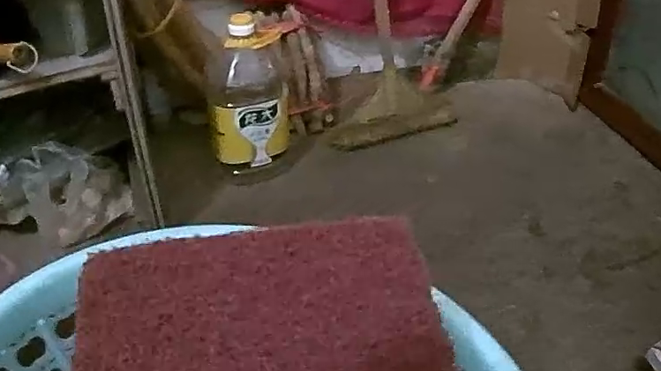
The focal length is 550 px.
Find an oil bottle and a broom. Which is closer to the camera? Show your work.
Oil bottle: pixel (245, 87), depth ≈ 101.0 cm
Broom: pixel (397, 111), depth ≈ 121.6 cm
Depths: 101.0 < 121.6
Closer: oil bottle
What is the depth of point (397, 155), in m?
1.167
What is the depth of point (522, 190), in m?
1.071
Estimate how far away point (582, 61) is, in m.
1.237
